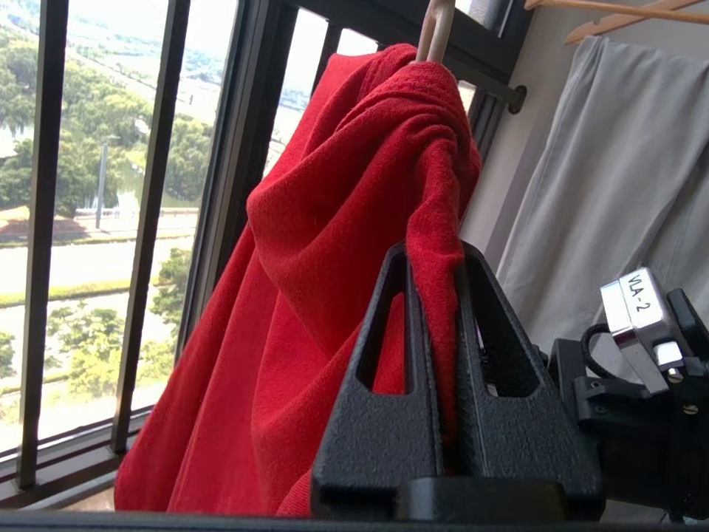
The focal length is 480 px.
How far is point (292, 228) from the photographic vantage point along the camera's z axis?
0.17 metres

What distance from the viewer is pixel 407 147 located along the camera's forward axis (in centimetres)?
14.3

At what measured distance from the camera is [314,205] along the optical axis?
16.2 centimetres

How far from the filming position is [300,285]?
0.16 m

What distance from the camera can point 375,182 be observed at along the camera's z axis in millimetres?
147

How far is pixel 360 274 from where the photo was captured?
155 millimetres

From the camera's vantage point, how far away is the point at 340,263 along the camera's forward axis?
0.15 metres

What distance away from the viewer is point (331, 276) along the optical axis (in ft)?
0.51

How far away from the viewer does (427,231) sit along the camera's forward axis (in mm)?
121

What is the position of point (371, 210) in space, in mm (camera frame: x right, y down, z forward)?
(6, -17, 149)
